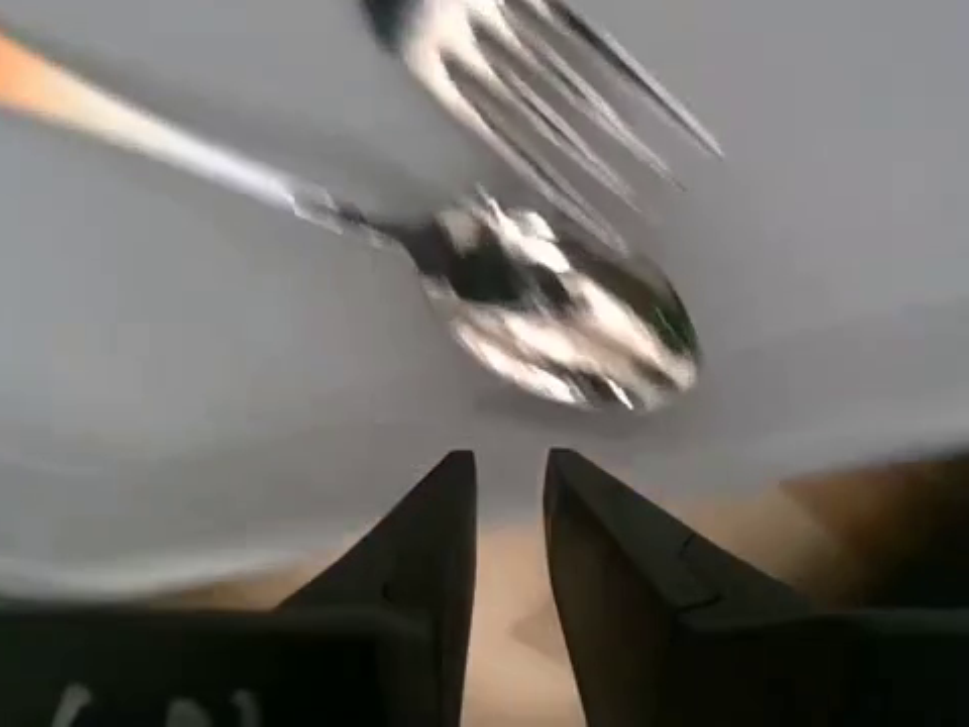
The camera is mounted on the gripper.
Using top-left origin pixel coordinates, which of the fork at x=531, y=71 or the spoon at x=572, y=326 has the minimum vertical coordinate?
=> The fork
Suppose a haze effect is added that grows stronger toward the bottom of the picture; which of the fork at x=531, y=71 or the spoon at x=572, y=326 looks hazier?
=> The spoon
